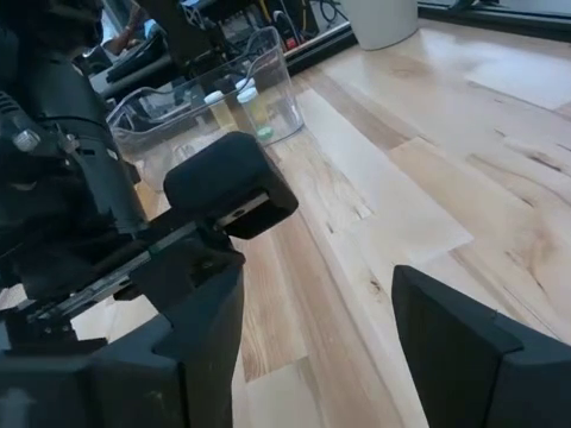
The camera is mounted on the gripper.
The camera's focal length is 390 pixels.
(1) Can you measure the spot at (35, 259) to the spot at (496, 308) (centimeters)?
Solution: 24.3
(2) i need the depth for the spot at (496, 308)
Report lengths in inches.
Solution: 9.0
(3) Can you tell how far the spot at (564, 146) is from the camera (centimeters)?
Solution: 30.6
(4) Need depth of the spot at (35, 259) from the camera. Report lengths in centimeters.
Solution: 16.0
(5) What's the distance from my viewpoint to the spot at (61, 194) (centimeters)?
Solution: 14.6
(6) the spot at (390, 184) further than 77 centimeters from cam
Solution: No.
